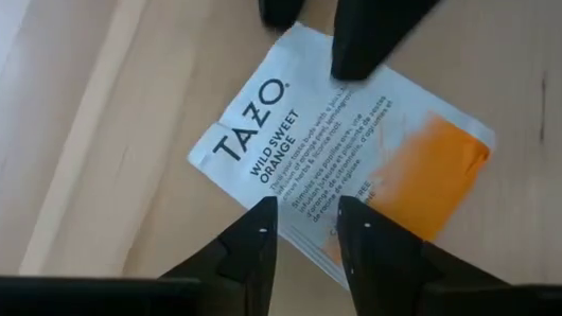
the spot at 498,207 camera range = 9.2cm
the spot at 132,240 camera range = 10.4cm
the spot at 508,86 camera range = 9.8cm
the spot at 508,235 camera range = 9.0cm
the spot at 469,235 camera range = 9.2cm
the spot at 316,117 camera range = 10.7cm
